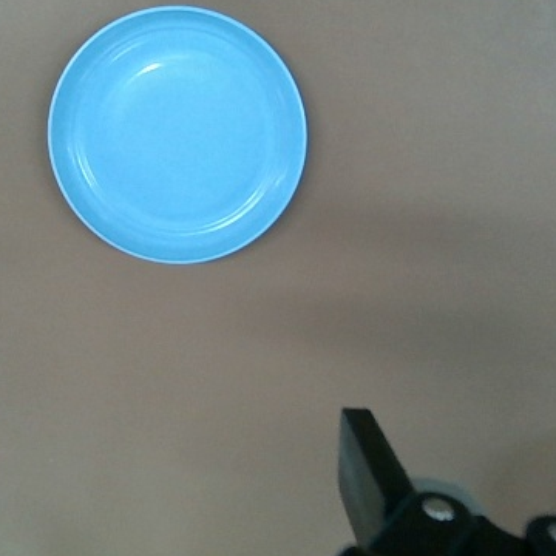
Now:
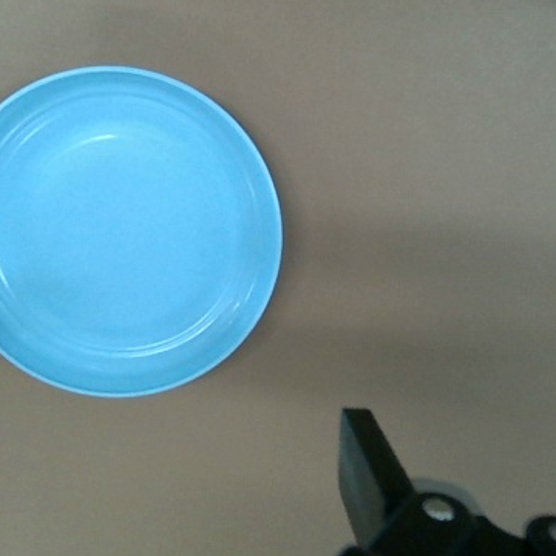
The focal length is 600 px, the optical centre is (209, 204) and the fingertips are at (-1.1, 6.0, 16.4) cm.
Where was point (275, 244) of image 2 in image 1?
[300, 146]
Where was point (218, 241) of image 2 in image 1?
[256, 147]
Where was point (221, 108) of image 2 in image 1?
[262, 40]
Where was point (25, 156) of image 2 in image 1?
[110, 76]
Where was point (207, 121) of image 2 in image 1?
[251, 51]
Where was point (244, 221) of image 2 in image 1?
[277, 130]
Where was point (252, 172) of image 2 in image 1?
[284, 89]
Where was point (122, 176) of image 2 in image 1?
[184, 94]
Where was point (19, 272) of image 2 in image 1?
[103, 169]
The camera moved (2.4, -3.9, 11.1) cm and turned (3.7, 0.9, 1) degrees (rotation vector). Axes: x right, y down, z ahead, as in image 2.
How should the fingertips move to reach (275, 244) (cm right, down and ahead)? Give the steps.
Same point in image 1: (300, 146)
Lens distortion: small
Without the rotation = (300, 146) rotated by (-3.7, -0.9, -1) degrees = (289, 184)
Parallax in y = 184 − 244 = -60 px
Pixels from centre = 184 − 204 = -20 px
Depth = (focal length × move down − pixels from centre × move ahead) / parallax = (600 × (-3.9) − (-20) × 11.1) / (-60) = (-2340 − (-222)) / (-60) = -2118 / (-60) = 35.3 cm
Right of the camera = (x − centre x) × depth / focal length = (275 − 209) × 35.3 / 600 = 3.9 cm
Down from the camera = (y − centre y) × depth / focal length = (244 − 204) × 35.3 / 600 = 2.4 cm
From the fingertips = (right, down, depth) − fingertips = (3.9, 2.4, 35.3) − (-1.1, 6.0, 16.4) = (5.0, -3.6, 18.9) cm
Between the fingers? no
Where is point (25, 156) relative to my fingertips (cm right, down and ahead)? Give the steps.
Same point in image 1: (110, 76)
Lens distortion: small
Without the rotation = (110, 76) rotated by (-3.7, -0.9, -1) degrees = (100, 118)
Parallax in x = 100 − 25 = 75 px
Pixels from centre = 100 − 209 = -109 px
Depth = (focal length × move right − pixels from centre × move ahead) / parallax = (600 × 2.4 − (-109) × 11.1) / 75 = (1440 − (-1209.9)) / 75 = 2649.9 / 75 = 35.3 cm
Right of the camera = (x − centre x) × depth / focal length = (25 − 209) × 35.3 / 600 = -10.8 cm
Down from the camera = (y − centre y) × depth / focal length = (156 − 204) × 35.3 / 600 = -2.8 cm
From the fingertips = (right, down, depth) − fingertips = (-10.8, -2.8, 35.3) − (-1.1, 6.0, 16.4) = (-9.7, -8.8, 18.9) cm
Between the fingers? no
